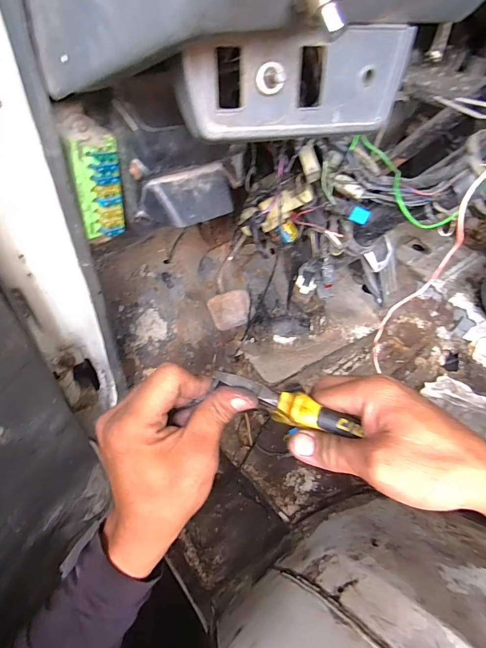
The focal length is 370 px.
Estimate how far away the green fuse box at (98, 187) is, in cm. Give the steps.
Endpoints: (89, 139), (107, 239)
Actual size ≈ 9.0 cm
Size in pixels = √((107 - 89)² + (239 - 139)²) = 102 px
Distance = focal length · actual size / size in pixels = 370 · 9.0 / 102 = 32.6 cm
